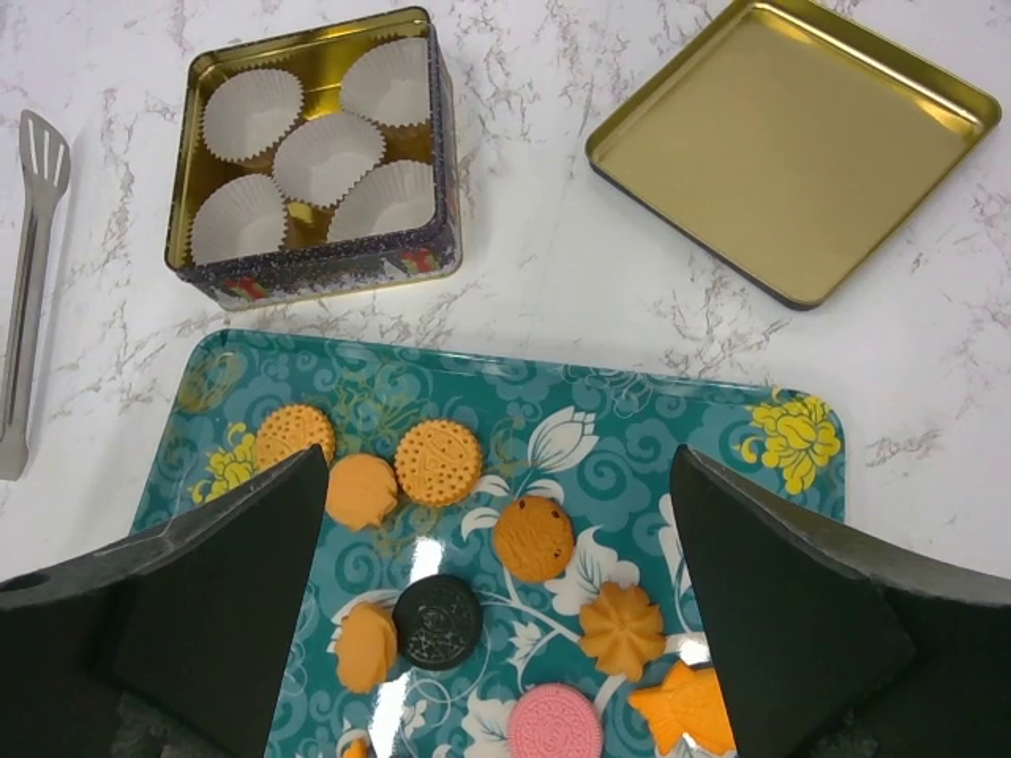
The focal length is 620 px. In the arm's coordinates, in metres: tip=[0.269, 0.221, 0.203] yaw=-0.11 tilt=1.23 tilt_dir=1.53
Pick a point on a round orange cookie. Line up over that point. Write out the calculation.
Round orange cookie: pixel (531, 540)
Going straight down, the gripper lands at: (564, 542)
Offset right in the image ~ -0.016 m
Offset up in the image ~ 0.000 m
Image right, in the arm's axes = (cos(yaw), sin(yaw)) = (cos(-0.11), sin(-0.11)) = (0.994, -0.110)
Image up, in the arm's axes = (-sin(yaw), cos(yaw)) = (0.110, 0.994)
Move = offset right * image right + offset up * image up = -0.016 * (0.994, -0.110) + 0.000 * (0.110, 0.994) = (-0.016, 0.002) m
Goal = tip + move = (0.269, 0.221) + (-0.016, 0.002) = (0.253, 0.223) m
Length of the move = sqrt((-0.016)**2 + 0.002**2) = 0.016 m
Lined up before moving (within 0.02 m)? 0.016 < 0.02, so yes
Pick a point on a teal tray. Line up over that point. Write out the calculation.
Teal tray: pixel (577, 435)
Going straight down, the gripper lands at: (564, 542)
Offset right in the image ~ 0.009 m
Offset up in the image ~ 0.057 m
Image right, in the arm's axes = (cos(yaw), sin(yaw)) = (cos(-0.11), sin(-0.11)) = (0.994, -0.110)
Image up, in the arm's axes = (-sin(yaw), cos(yaw)) = (0.110, 0.994)
Move = offset right * image right + offset up * image up = 0.009 * (0.994, -0.110) + 0.057 * (0.110, 0.994) = (0.015, 0.056) m
Goal = tip + move = (0.269, 0.221) + (0.015, 0.056) = (0.284, 0.277) m
Length of the move = sqrt(0.015**2 + 0.056**2) = 0.058 m
Lined up before moving (within 0.02 m)? 0.058 >= 0.02, so no
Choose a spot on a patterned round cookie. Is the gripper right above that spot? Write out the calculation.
Patterned round cookie: pixel (553, 722)
Going straight down, the gripper lands at: (564, 542)
Offset right in the image ~ -0.008 m
Offset up in the image ~ -0.083 m
Image right, in the arm's axes = (cos(yaw), sin(yaw)) = (cos(-0.11), sin(-0.11)) = (0.994, -0.110)
Image up, in the arm's axes = (-sin(yaw), cos(yaw)) = (0.110, 0.994)
Move = offset right * image right + offset up * image up = -0.008 * (0.994, -0.110) + (-0.083) * (0.110, 0.994) = (-0.017, -0.082) m
Goal = tip + move = (0.269, 0.221) + (-0.017, -0.082) = (0.252, 0.139) m
Length of the move = sqrt((-0.017)**2 + (-0.082)**2) = 0.084 m
Lined up (within 0.02 m)? 0.084 >= 0.02, so no
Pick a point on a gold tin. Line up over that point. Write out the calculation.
Gold tin: pixel (792, 135)
Going straight down, the gripper lands at: (564, 542)
Offset right in the image ~ 0.150 m
Offset up in the image ~ 0.238 m
Image right, in the arm's axes = (cos(yaw), sin(yaw)) = (cos(-0.11), sin(-0.11)) = (0.994, -0.110)
Image up, in the arm's axes = (-sin(yaw), cos(yaw)) = (0.110, 0.994)
Move = offset right * image right + offset up * image up = 0.150 * (0.994, -0.110) + 0.238 * (0.110, 0.994) = (0.175, 0.220) m
Goal = tip + move = (0.269, 0.221) + (0.175, 0.220) = (0.444, 0.441) m
Length of the move = sqrt(0.175**2 + 0.220**2) = 0.281 m
Lined up before moving (within 0.02 m)? 0.281 >= 0.02, so no
